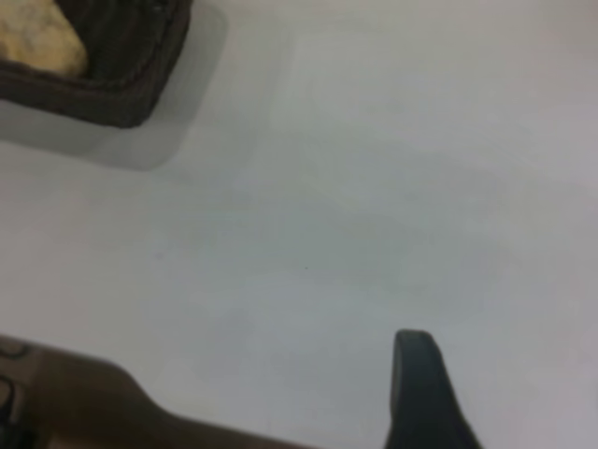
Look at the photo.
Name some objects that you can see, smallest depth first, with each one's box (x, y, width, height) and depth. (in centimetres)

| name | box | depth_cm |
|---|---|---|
| beige bread | [0, 0, 88, 77] | 44.6 |
| dark brown wicker basket | [0, 0, 192, 128] | 52.5 |

